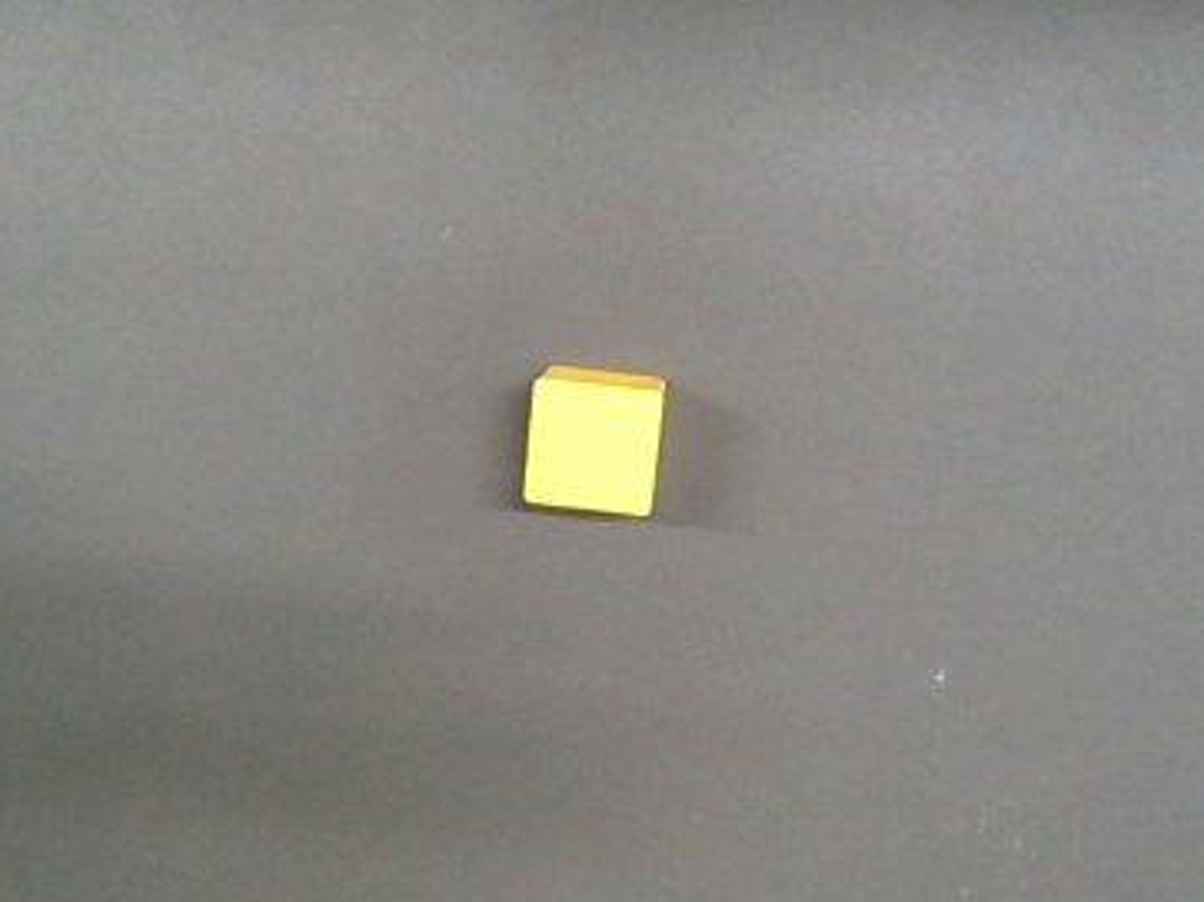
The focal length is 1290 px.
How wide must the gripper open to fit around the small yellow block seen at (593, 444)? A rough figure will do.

Roughly 5 cm.

